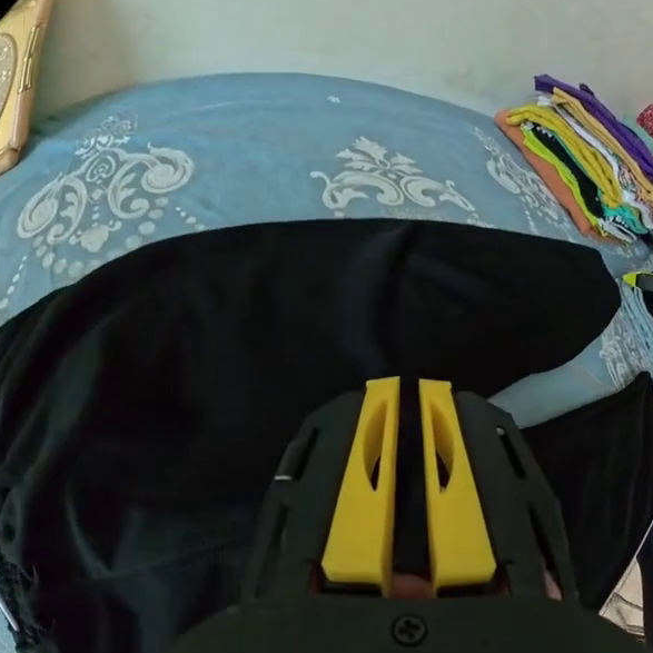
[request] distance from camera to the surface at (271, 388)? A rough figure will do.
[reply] about 24 centimetres
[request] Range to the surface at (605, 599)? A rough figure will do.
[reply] about 16 centimetres
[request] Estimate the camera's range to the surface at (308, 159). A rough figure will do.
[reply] about 40 centimetres
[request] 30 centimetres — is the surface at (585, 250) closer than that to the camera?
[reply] no
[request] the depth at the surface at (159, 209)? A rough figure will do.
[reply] about 32 centimetres
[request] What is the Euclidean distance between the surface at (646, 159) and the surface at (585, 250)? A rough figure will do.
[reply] about 28 centimetres
